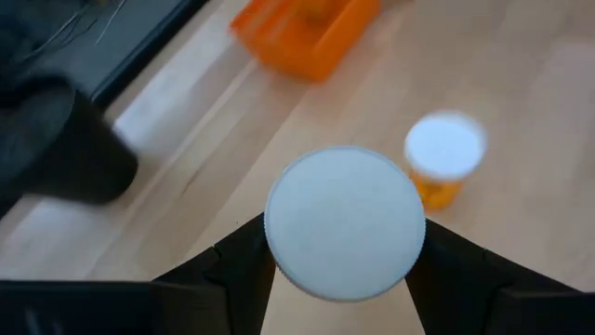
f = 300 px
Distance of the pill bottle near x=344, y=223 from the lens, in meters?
~0.09 meters.
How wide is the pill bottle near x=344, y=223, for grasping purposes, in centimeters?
~5 centimeters.
